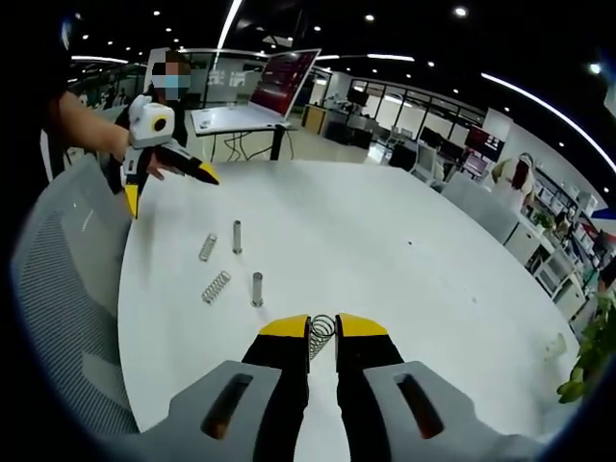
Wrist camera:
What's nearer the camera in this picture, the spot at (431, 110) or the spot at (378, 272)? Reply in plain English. Between the spot at (431, 110) and the spot at (378, 272), the one closer to the camera is the spot at (378, 272).
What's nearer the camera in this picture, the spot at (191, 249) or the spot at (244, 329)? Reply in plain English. Between the spot at (191, 249) and the spot at (244, 329), the one closer to the camera is the spot at (244, 329).
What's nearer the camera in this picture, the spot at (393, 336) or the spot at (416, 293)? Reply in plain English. Between the spot at (393, 336) and the spot at (416, 293), the one closer to the camera is the spot at (393, 336).
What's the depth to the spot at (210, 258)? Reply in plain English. The depth of the spot at (210, 258) is 11.3 in.
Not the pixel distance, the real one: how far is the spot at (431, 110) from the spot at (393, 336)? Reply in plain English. The spot at (431, 110) and the spot at (393, 336) are 247.5 in apart.
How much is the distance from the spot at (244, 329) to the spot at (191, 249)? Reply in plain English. The direct distance between the spot at (244, 329) and the spot at (191, 249) works out to 6.4 in.
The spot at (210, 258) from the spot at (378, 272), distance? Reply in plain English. Between the spot at (210, 258) and the spot at (378, 272), the distance is 11.4 in.
